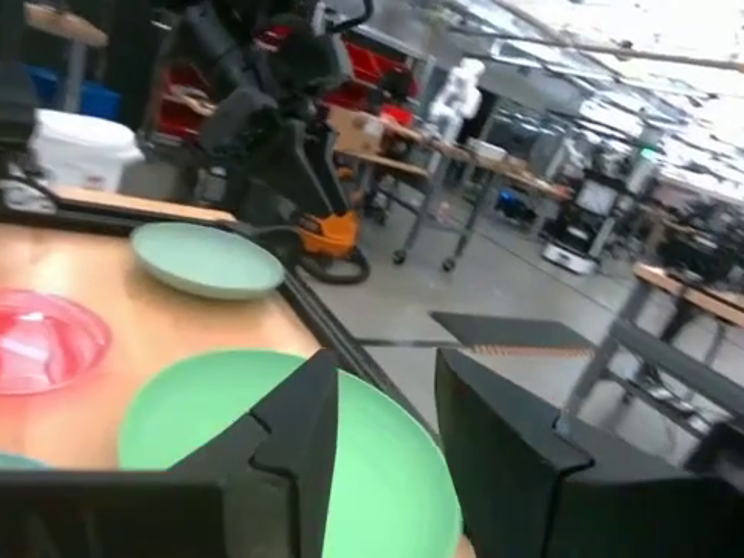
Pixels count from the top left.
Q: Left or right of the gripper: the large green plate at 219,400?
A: left
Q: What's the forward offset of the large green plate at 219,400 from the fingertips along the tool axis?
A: approximately 27 centimeters
